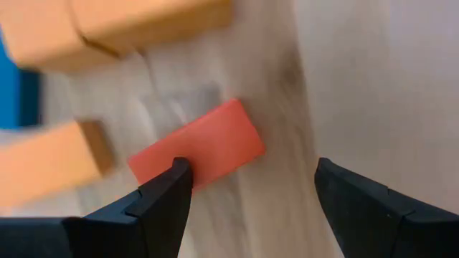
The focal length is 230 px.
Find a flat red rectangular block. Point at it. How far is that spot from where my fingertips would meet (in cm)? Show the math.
Where the fingertips would meet: pixel (253, 171), depth ≈ 11.0 cm
Flat red rectangular block: pixel (204, 146), depth ≈ 9.9 cm
Ahead = object depth − fingertip depth = 9.9 − 11.0 = -1.1 cm
Right of the fingertips ≈ -2.1 cm
Down from the fingertips ≈ -1.3 cm
Total distance = √(ahead² + right² + down²) = √((-1.1)² + (-2.1)² + (-1.3)²) = 2.7 cm
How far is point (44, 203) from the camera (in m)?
0.110
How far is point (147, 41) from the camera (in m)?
0.100
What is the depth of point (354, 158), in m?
0.114
